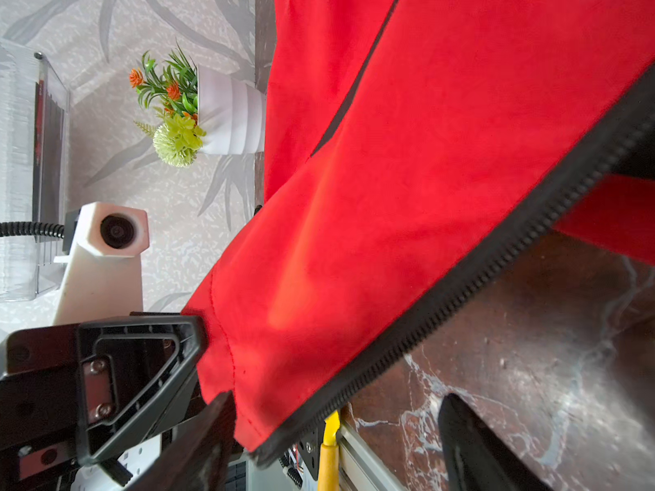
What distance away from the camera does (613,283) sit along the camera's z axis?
95 mm

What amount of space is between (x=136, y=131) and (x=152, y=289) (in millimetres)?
303

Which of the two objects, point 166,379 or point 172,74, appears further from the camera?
point 172,74

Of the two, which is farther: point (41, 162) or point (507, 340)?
point (41, 162)

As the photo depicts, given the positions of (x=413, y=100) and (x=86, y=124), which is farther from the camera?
(x=86, y=124)

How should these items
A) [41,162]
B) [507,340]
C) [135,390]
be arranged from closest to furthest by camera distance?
[507,340] → [135,390] → [41,162]

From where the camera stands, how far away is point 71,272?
0.17m

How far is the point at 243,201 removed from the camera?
658mm

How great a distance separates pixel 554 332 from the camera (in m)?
0.11

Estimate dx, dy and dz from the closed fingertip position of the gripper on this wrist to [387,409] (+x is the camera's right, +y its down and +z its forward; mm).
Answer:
(44, 64, 110)

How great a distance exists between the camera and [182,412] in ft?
0.50

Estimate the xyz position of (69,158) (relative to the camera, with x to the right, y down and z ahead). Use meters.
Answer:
(-0.479, -0.153, 0.525)

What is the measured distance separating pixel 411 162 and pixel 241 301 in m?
0.09

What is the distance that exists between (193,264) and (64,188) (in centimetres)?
25.1

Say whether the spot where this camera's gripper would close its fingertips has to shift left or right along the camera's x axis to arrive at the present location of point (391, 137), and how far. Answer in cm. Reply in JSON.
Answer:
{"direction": "right", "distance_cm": 2.1}

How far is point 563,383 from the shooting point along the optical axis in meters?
0.11

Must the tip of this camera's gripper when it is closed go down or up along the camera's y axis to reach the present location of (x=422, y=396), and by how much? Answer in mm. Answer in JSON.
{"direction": "down", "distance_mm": 40}

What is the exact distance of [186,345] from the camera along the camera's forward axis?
0.437ft

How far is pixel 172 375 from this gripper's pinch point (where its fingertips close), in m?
0.09

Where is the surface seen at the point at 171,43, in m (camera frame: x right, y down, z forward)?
(-0.328, -0.399, 0.593)

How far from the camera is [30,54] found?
16.33 inches

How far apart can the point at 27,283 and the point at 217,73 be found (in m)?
0.41

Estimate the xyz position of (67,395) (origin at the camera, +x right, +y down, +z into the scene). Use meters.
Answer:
(-0.135, 0.073, 0.145)

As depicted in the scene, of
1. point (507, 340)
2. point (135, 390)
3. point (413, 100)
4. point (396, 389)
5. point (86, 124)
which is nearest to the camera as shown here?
point (413, 100)

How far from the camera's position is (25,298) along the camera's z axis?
1.381 feet

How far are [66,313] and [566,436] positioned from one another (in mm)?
257

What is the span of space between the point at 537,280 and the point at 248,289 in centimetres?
12.8
